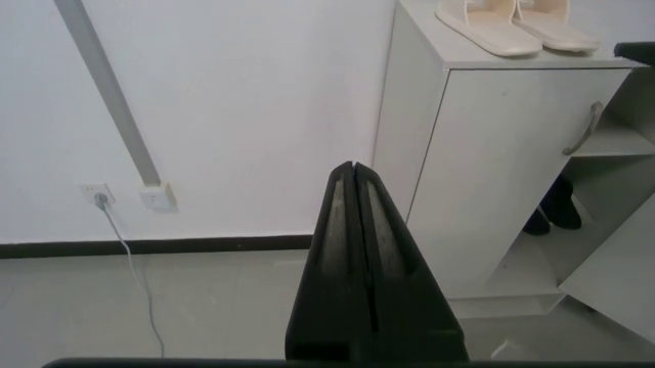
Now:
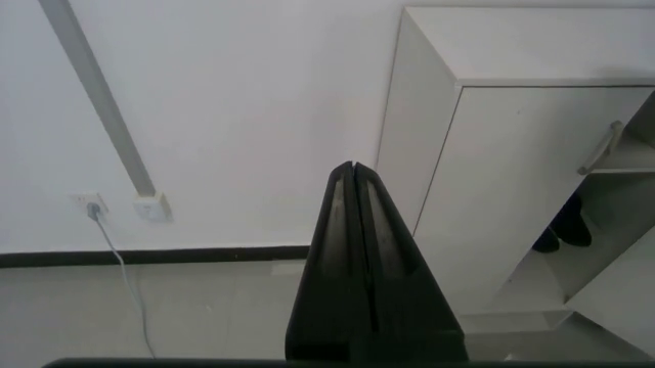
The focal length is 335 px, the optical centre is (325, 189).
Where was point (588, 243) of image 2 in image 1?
[578, 226]
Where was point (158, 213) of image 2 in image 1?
[163, 202]
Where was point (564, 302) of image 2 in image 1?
[557, 285]
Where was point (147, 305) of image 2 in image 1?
[154, 293]
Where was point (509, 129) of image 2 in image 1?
[495, 110]
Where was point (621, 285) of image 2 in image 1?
[610, 266]
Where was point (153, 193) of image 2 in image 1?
[158, 183]
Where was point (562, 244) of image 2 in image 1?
[553, 227]
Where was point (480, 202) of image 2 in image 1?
[471, 183]
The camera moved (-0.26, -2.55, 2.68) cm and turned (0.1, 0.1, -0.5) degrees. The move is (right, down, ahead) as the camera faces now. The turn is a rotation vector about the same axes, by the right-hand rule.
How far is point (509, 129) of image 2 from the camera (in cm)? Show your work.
Same point in image 1: (495, 110)
Lens distortion: small
Without the rotation = (495, 110) rotated by (-0.1, -0.1, 0.5) degrees = (495, 112)
Disparity in y = 112 - 129 = -17 px
Pixels from centre = 112 - 189 = -77 px
Depth = (focal length · move down - pixels from centre · move ahead) / disparity = (335 · (-2.55) - (-77) · 2.68) / (-17) = (-854.25 - (-206.36)) / (-17) = -647.89 / (-17) = 38.1 cm
